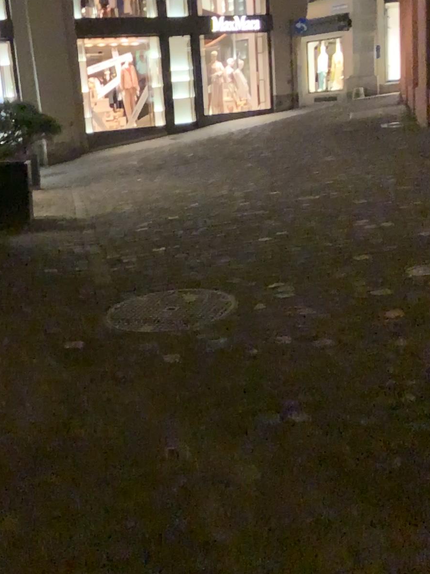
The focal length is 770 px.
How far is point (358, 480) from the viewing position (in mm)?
2237

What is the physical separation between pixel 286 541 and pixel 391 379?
101 centimetres

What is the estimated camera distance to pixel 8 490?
90.8 inches

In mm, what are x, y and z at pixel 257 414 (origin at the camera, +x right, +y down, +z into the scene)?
(149, 444, 2705)

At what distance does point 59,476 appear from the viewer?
7.84ft

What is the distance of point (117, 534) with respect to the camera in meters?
2.10

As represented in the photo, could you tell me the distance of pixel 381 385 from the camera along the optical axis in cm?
281

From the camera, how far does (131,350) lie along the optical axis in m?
3.42

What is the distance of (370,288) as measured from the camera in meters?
3.84

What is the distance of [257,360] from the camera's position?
3.18 meters

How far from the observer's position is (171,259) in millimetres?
4864

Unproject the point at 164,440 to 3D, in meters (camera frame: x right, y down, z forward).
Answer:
(-0.17, 0.51, 2.59)

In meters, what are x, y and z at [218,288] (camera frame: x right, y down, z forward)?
(0.02, 0.01, 4.19)
